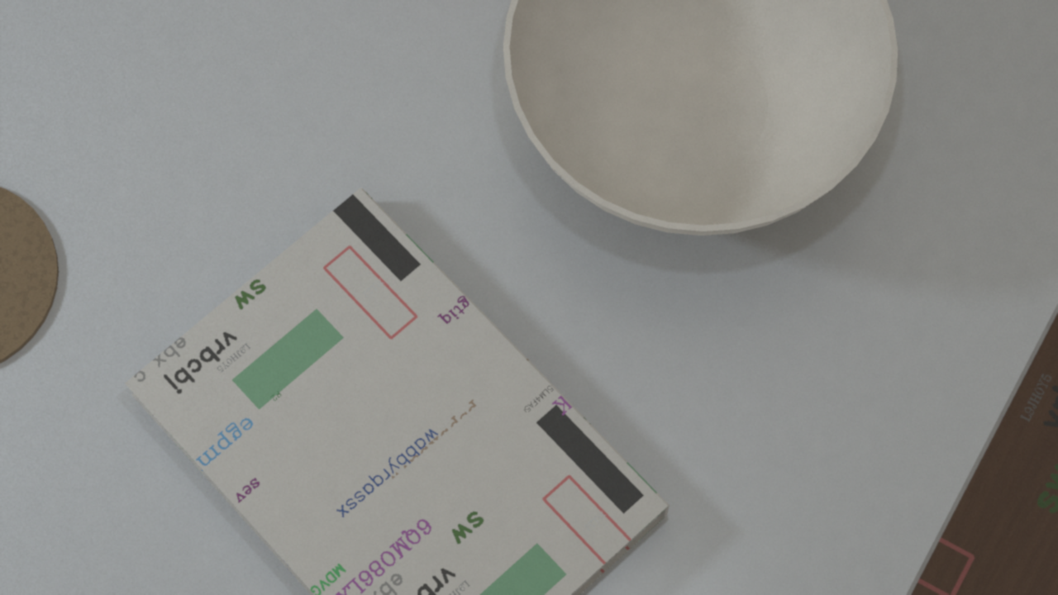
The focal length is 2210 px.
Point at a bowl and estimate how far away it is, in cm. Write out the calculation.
Position in the image: (701, 102)
Edges: (519, 117), (885, 117)
Span in pixels = 885 − 519 = 366 px
True span ≈ 17.0 cm
Distance from the camera = focal length × true span ÷ span in pixels = 2210 × 17.0 ÷ 366 = 102.7 cm
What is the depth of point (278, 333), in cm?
104.0
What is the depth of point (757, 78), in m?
1.100
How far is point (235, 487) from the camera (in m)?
1.014
